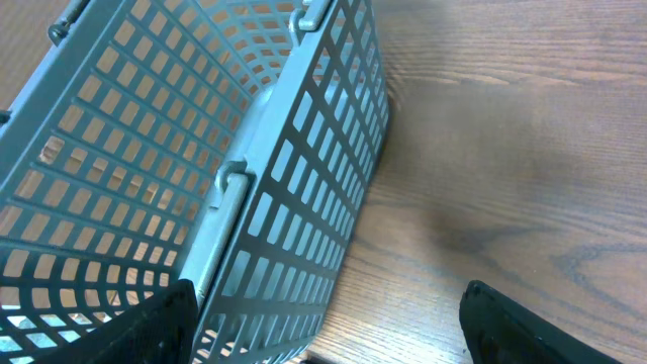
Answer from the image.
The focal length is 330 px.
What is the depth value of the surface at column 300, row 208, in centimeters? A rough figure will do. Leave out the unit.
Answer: 23
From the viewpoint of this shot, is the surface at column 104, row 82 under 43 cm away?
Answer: yep
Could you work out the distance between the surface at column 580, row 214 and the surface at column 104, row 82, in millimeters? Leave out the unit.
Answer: 510
